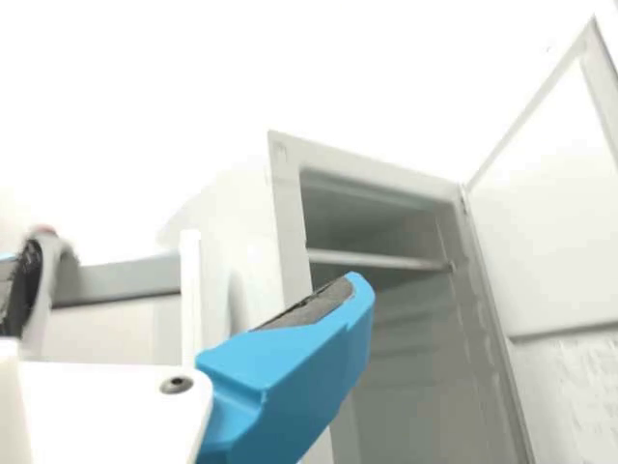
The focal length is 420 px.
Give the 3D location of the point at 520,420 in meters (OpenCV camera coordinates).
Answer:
(0.240, 0.219, 0.491)

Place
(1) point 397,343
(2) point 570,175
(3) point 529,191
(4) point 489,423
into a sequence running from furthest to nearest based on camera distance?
(1) point 397,343
(4) point 489,423
(3) point 529,191
(2) point 570,175

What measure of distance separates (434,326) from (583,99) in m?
0.352

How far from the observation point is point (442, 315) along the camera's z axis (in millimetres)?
571

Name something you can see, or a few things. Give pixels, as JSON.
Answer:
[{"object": "pipette", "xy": [46, 290]}]

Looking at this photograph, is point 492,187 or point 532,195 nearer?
point 532,195

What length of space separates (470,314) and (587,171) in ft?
0.853

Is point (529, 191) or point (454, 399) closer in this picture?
point (529, 191)

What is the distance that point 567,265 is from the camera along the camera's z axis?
378mm

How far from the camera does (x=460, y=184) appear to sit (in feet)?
1.854

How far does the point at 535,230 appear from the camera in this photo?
418 mm

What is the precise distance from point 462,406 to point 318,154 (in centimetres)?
37.2

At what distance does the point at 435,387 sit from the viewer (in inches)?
22.57

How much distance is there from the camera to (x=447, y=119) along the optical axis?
0.579 meters

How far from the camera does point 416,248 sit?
0.585 metres

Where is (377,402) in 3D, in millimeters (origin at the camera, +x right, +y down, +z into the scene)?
(96, 256, 635)

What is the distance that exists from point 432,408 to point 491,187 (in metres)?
0.305

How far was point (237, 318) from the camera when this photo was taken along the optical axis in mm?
416
